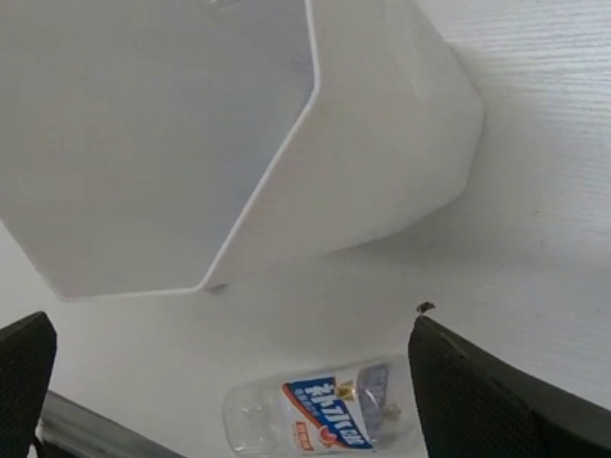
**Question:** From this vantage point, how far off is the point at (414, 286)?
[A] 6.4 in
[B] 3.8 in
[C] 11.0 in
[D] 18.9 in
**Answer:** [D]

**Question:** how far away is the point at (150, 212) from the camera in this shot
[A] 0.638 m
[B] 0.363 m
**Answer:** [B]

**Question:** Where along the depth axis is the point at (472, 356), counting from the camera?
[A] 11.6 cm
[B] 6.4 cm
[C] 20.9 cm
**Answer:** [A]

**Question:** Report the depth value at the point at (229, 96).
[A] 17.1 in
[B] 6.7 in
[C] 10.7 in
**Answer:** [A]

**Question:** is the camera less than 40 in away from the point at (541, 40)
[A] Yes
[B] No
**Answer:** [A]

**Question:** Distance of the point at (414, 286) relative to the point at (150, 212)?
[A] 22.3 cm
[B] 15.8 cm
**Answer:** [A]

